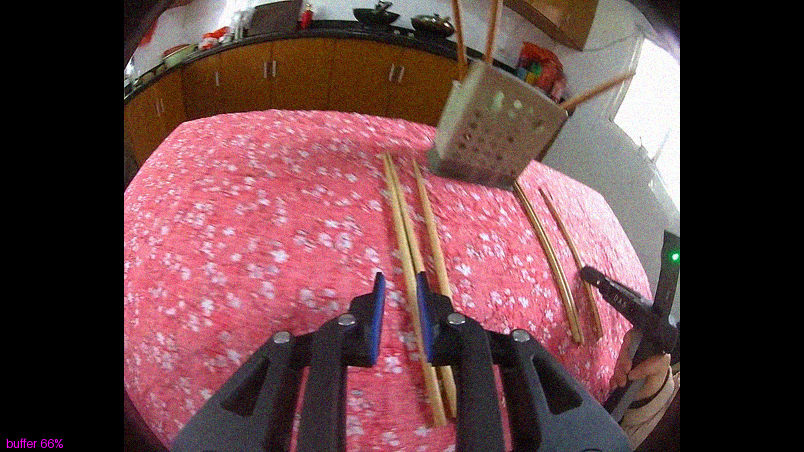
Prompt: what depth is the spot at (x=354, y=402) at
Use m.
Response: 0.091 metres

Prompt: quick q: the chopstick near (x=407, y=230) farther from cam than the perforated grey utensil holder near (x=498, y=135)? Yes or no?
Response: No

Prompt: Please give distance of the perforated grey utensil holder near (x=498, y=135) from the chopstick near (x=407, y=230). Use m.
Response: 0.147 metres

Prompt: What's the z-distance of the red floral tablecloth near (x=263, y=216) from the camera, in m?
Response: 0.153 metres

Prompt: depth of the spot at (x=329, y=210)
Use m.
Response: 0.175 metres

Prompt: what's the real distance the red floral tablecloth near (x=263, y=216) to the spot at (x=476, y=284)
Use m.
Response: 0.187 metres

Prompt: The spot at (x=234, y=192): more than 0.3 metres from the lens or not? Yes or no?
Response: No

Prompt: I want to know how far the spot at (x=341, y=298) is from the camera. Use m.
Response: 0.132 metres

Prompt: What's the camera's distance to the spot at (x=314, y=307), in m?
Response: 0.123 metres

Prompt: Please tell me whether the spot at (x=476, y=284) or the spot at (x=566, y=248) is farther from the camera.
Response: The spot at (x=566, y=248)

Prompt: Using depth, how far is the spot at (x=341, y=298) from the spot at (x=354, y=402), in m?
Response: 0.070 metres

